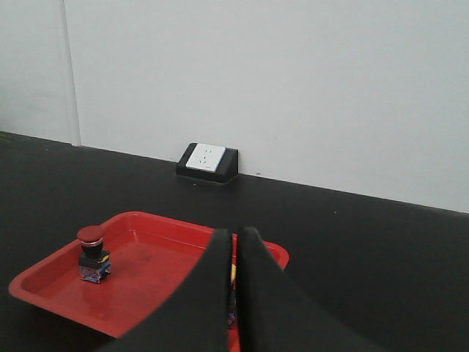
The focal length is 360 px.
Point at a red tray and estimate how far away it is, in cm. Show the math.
Location: (155, 249)
Edge pixels: (55, 313), (199, 225)
Apparent size = sqrt((199 - 55)^2 + (313 - 225)^2) = 169 px
Actual size ≈ 26.5 cm
Depth = focal length * actual size / apparent size = 360 * 26.5 / 169 = 56.4 cm
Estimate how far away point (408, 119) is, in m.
0.793
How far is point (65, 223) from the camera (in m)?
0.711
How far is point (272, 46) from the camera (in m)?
0.862
